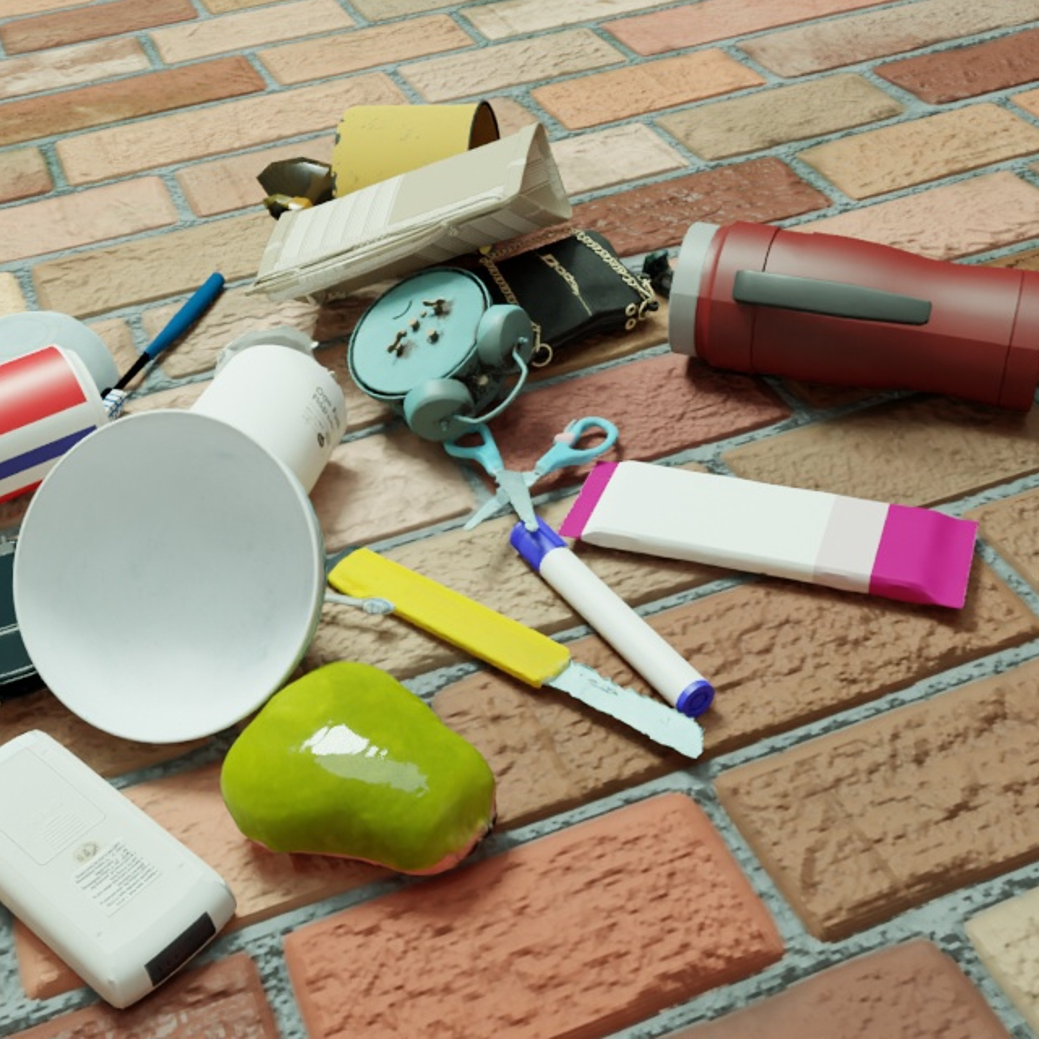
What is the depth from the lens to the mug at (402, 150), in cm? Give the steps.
Opposite edges: (331, 168), (492, 108)
Physical size parallel to the image plane ≈ 11.5 cm
Apparent size = √((492 − 331)² + (168 − 108)²) = 172 px
Focal length ≈ 1490 px
Distance from the camera = focal length × physical size / apparent size = 1490 × 11.5 / 172 = 99.6 cm
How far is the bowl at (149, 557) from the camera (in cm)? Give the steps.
Opposite edges: (168, 410), (168, 743)
Physical size parallel to the image plane ≈ 15.2 cm
Apparent size = 743 − 410 = 333 px
Distance from the camera = focal length × physical size / apparent size = 1490 × 15.2 / 333 = 68.0 cm
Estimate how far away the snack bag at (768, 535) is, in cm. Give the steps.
Opposite edges: (579, 495), (970, 564)
Physical size parallel to the image plane ≈ 19.7 cm
Apparent size = √((970 − 579)² + (564 − 495)²) = 397 px
Distance from the camera = focal length × physical size / apparent size = 1490 × 19.7 / 397 = 73.9 cm
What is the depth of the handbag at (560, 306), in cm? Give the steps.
Opposite edges: (458, 262), (658, 308)
Physical size parallel to the image plane ≈ 12.4 cm
Apparent size = √((658 − 458)² + (308 − 262)²) = 205 px
Distance from the camera = focal length × physical size / apparent size = 1490 × 12.4 / 205 = 90.1 cm
